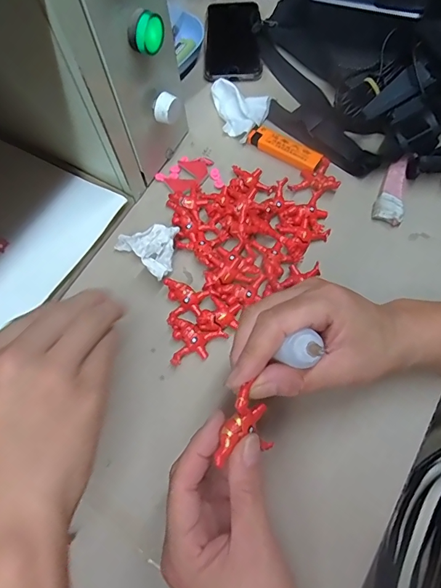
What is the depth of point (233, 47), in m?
0.487
